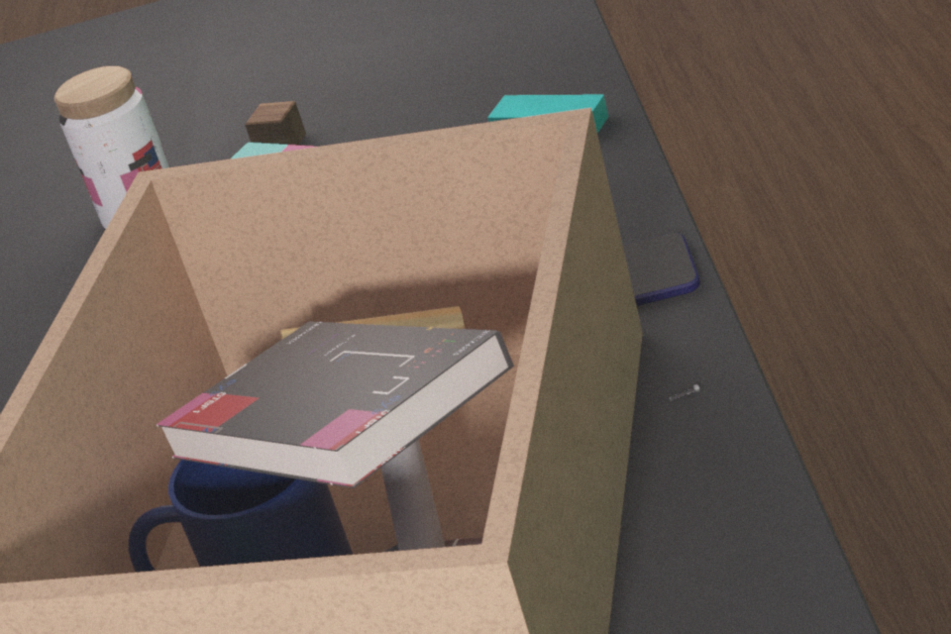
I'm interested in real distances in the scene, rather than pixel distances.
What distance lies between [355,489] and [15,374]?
1.144ft

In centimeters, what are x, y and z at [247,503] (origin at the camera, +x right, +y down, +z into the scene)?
(-13.2, 10.8, 103.5)

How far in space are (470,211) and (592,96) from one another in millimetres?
333

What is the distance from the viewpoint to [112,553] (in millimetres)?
1039

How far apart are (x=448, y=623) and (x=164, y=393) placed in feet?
1.300

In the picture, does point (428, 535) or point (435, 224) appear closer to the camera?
point (428, 535)

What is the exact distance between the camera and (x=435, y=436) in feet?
3.722

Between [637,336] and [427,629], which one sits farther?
[637,336]

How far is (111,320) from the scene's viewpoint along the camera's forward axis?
42.16 inches

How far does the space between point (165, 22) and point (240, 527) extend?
98.9cm

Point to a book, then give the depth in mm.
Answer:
[336, 399], 923 mm

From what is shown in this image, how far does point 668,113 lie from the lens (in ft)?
9.146

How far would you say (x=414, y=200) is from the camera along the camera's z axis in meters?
1.128

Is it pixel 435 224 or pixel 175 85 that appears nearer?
pixel 435 224

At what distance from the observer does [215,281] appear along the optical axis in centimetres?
118.8

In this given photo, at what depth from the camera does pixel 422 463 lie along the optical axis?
3.313 feet

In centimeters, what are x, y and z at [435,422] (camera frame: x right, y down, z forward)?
(-2.0, 5.3, 90.3)

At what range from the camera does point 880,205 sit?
7.986ft

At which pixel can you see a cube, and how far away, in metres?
[276, 124], 1.496 metres
